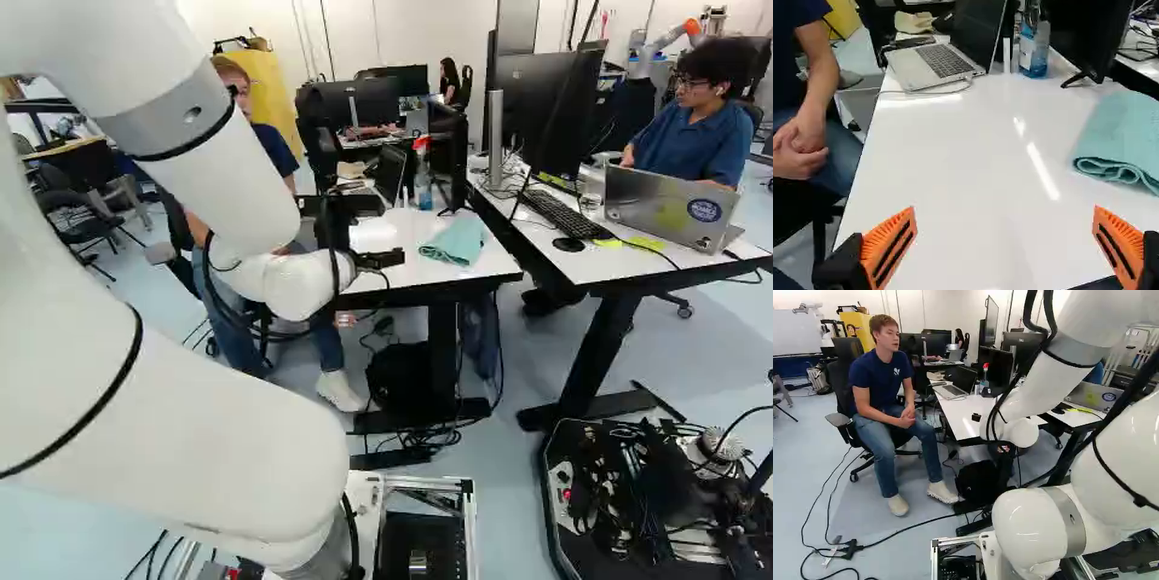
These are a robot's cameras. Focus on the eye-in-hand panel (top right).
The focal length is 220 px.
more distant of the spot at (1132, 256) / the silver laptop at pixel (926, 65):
the silver laptop at pixel (926, 65)
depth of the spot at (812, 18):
663 millimeters
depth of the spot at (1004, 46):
603 millimeters
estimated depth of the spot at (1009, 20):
597 millimeters
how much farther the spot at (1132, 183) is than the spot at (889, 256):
140 millimeters
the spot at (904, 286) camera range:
225 millimeters
